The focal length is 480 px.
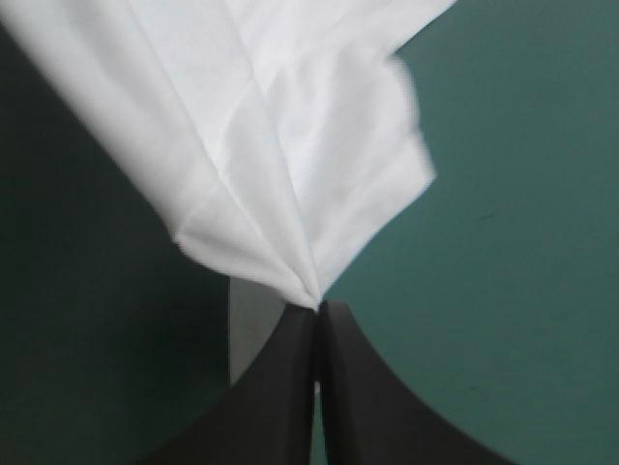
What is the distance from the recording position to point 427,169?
273 mm

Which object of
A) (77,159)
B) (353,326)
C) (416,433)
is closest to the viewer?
(416,433)

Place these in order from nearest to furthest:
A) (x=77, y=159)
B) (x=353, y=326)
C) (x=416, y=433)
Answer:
(x=416, y=433) < (x=353, y=326) < (x=77, y=159)

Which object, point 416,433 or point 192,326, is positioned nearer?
point 416,433

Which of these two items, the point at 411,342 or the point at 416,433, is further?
the point at 411,342

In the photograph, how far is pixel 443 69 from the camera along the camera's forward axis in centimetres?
27.9

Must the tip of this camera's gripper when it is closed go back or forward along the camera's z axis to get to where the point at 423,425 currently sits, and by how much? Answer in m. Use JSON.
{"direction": "back", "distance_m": 0.054}

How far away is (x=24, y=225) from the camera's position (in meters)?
0.21

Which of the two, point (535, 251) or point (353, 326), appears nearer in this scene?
point (353, 326)

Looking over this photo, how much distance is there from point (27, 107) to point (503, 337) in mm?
277

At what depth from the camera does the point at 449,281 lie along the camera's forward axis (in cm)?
27.4

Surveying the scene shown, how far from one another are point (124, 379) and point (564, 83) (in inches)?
11.89

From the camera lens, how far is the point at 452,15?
0.28 m

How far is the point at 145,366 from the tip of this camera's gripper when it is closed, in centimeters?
13.5

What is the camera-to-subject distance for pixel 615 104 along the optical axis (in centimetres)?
31.3

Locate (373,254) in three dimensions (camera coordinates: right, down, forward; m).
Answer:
(0.036, 0.024, 0.262)

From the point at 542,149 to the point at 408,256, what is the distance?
0.366ft

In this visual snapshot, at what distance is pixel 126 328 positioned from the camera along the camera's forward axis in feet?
0.73

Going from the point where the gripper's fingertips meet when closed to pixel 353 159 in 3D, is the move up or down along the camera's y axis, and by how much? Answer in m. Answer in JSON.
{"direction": "up", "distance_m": 0.059}

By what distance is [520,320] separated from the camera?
286mm

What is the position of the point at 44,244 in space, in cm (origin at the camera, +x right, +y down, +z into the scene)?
(-11.8, 1.5, 21.6)

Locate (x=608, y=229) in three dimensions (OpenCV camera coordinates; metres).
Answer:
(0.190, 0.012, 0.306)

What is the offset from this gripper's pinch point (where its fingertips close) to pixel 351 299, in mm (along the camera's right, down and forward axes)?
(22, 16, 135)

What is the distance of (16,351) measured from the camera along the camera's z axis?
0.21 m

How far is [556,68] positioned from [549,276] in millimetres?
129

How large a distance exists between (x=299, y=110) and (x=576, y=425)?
0.25 meters

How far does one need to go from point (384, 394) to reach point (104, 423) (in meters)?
0.19
